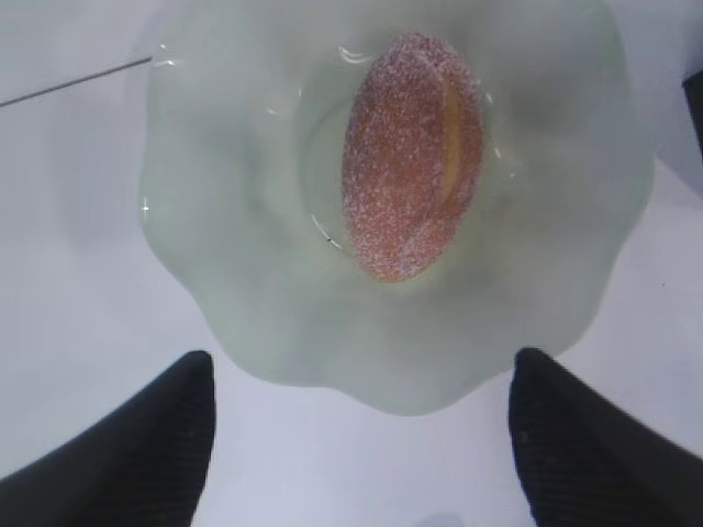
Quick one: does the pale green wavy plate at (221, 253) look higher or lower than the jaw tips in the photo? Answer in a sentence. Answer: The pale green wavy plate at (221, 253) is higher in the photo.
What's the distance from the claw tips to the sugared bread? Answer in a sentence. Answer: The sugared bread lies roughly 0.123 m from the fingertips.
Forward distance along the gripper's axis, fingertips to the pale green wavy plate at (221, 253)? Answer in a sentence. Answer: Moving straight along its axis, the tool tip reaches the level of the pale green wavy plate after 0.128 m.
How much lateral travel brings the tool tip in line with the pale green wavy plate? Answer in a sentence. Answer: Measured sideways from the fingers, the position of the pale green wavy plate is 0.063 m to the left.
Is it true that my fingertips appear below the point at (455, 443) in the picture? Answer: No.
